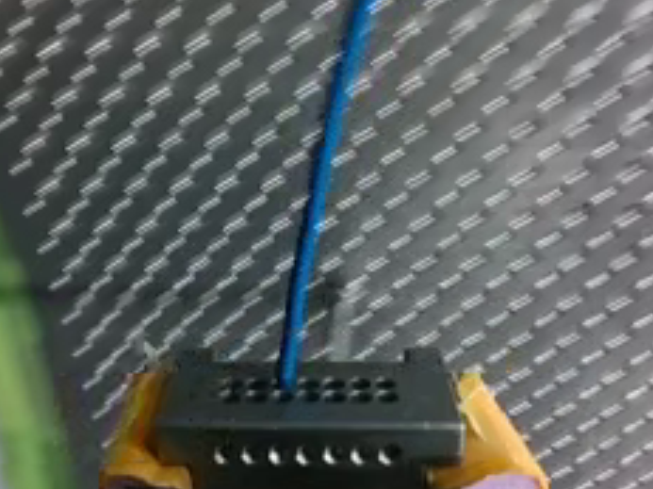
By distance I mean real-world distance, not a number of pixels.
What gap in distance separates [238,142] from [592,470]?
23.2cm

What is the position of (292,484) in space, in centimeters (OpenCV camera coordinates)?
(-0.5, 3.3, 11.6)

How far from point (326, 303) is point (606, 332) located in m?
0.122

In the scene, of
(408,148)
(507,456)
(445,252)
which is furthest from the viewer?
(445,252)

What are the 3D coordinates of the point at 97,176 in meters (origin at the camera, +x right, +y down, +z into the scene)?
(-0.098, -0.029, 0.362)

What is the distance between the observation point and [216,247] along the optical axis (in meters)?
0.374

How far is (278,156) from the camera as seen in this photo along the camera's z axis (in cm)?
34.8

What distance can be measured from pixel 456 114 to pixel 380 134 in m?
0.030

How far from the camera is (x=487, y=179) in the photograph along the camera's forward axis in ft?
1.124

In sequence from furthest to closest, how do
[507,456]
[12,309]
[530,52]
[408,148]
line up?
[12,309], [408,148], [530,52], [507,456]

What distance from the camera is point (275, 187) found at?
35.5cm

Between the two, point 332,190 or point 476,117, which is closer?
point 476,117

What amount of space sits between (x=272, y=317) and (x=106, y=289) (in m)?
0.079

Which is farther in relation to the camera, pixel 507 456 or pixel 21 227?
pixel 21 227

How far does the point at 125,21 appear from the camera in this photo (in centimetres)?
32.6

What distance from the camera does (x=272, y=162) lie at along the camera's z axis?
350 mm

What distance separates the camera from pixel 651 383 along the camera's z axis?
388 millimetres

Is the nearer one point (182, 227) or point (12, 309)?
point (182, 227)

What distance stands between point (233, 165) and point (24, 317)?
13.9 cm

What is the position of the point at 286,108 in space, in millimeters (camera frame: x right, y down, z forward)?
(-16, -53, 337)

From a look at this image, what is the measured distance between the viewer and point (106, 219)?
0.372 meters

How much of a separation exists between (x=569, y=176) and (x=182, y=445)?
0.258 m

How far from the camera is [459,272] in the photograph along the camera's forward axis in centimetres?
36.9
